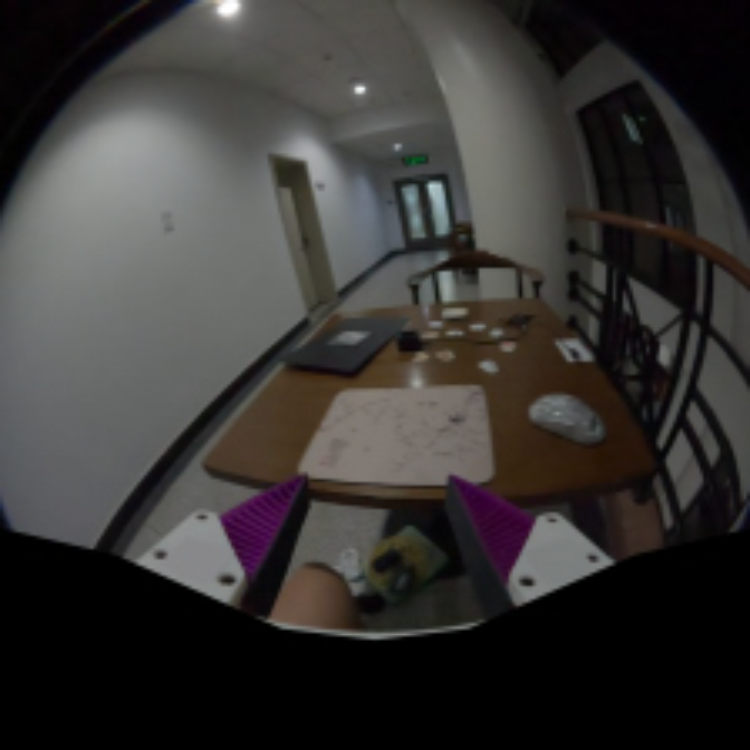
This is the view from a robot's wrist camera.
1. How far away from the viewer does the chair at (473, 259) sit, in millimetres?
1460 millimeters or so.
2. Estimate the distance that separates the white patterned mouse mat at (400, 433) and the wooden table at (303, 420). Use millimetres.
Straight line: 181 millimeters.
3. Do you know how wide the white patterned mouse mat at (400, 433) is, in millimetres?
I'd say 268 millimeters.
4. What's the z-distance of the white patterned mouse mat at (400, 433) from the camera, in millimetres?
It's 428 millimeters away.
